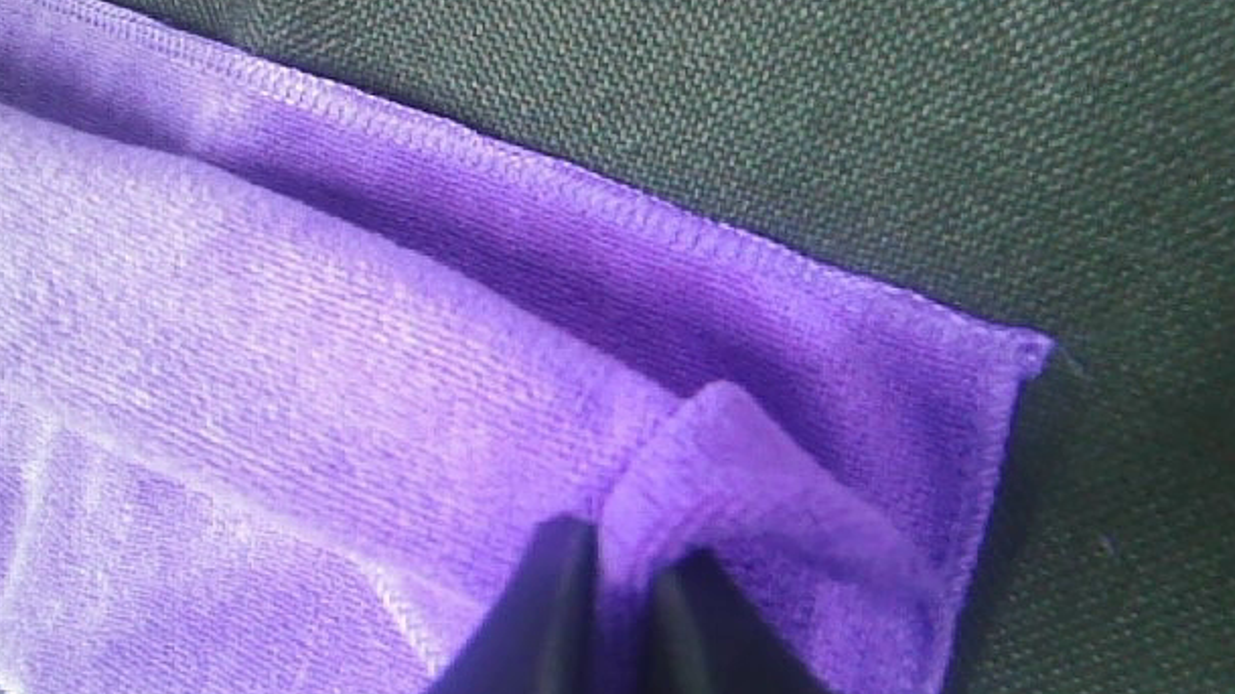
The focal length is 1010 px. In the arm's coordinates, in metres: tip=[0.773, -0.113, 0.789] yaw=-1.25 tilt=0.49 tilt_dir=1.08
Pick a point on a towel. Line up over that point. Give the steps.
Towel: at (301, 337)
Spot straight below the gripper: (701, 513)
Gap right in the picture ≈ -0.051 m
Gap up in the picture ≈ 0.030 m
Picture right, in the arm's axes = (cos(yaw), sin(yaw)) = (cos(-1.25), sin(-1.25)) = (0.315, -0.949)
Picture up, in the arm's axes = (-sin(yaw), cos(yaw)) = (0.949, 0.315)
Move = gap right * picture right + gap up * picture up = -0.051 * (0.315, -0.949) + 0.030 * (0.949, 0.315) = (0.012, 0.058) m
New position = tip + move = (0.773, -0.113) + (0.012, 0.058) = (0.785, -0.055) m
Distance to move = sqrt(0.012^2 + 0.058^2) = 0.059 m
Lined up to begin with (within 0.02 m)? 0.059 >= 0.02, so no
